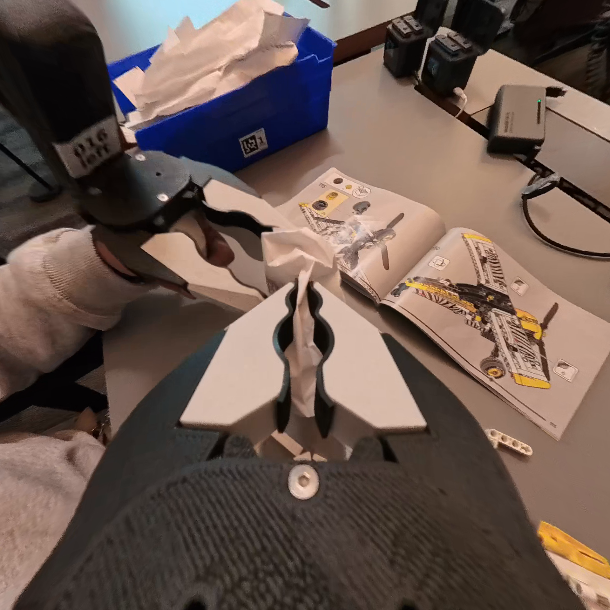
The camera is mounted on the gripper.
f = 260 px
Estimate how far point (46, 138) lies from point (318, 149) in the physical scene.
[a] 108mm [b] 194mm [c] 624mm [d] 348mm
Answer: d
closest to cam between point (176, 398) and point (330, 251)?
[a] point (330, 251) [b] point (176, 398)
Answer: b
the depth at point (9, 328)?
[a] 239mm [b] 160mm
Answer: a
